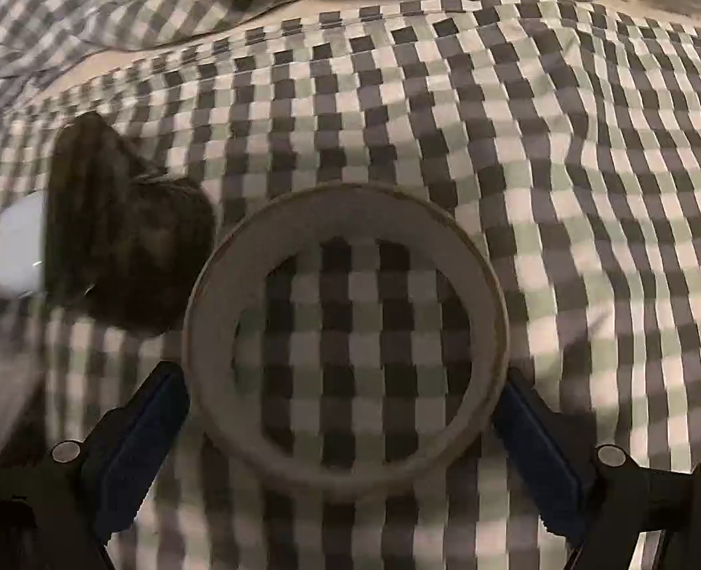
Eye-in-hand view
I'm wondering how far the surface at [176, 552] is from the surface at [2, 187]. 21.3 cm
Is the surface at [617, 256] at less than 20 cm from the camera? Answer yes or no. yes
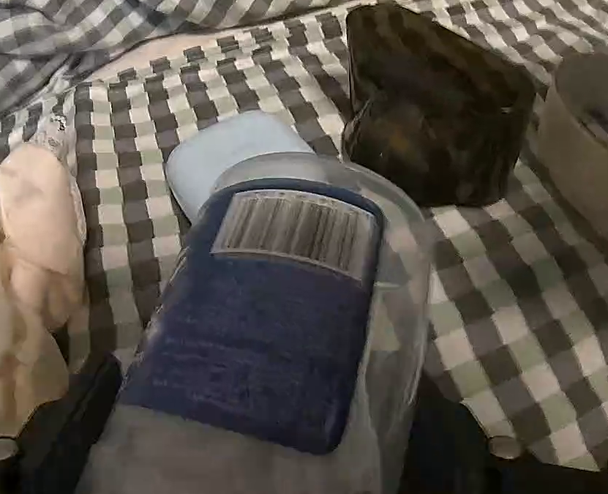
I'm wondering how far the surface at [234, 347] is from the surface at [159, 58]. 19.5 cm
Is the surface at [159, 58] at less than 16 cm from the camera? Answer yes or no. no
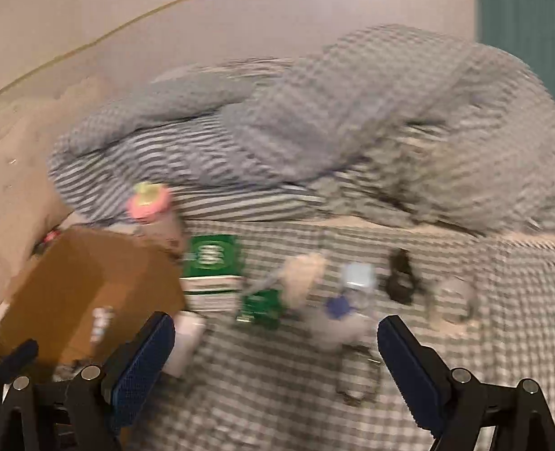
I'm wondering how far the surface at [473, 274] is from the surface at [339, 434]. 31.2 cm
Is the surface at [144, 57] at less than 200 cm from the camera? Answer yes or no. yes
